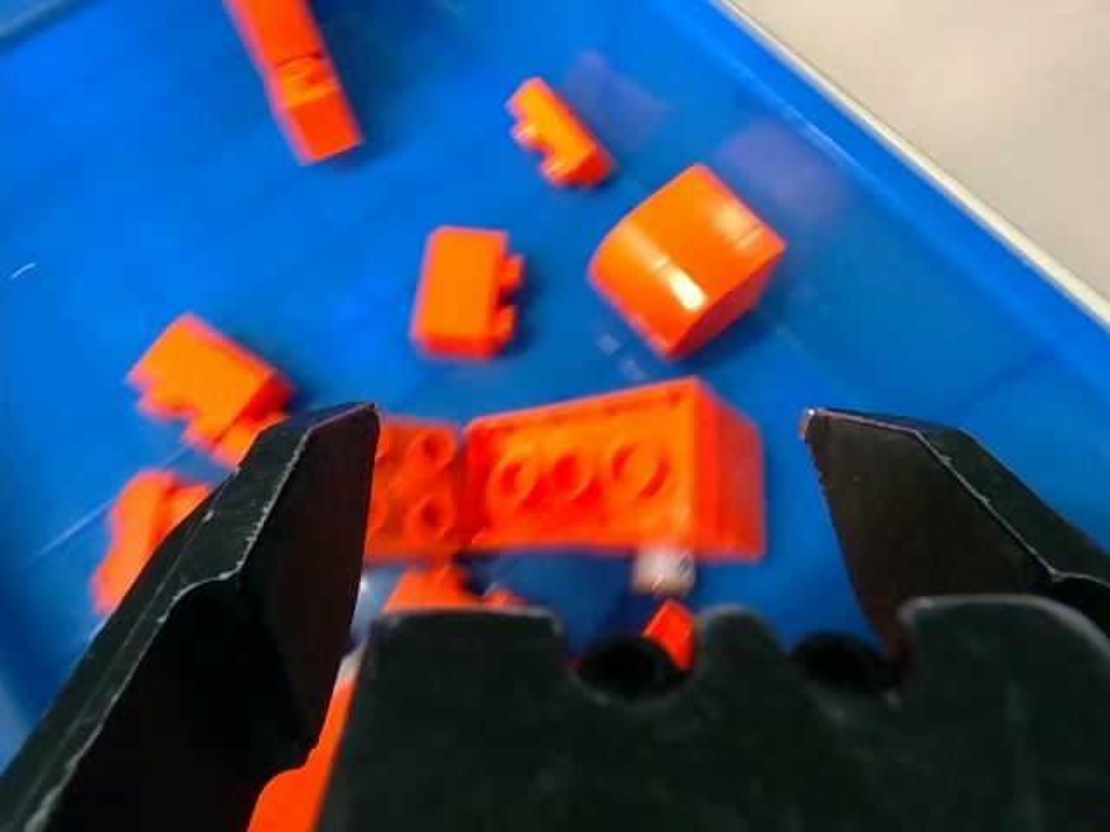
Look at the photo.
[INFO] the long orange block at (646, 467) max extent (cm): 7
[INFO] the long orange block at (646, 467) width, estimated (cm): 3
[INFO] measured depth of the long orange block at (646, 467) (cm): 13
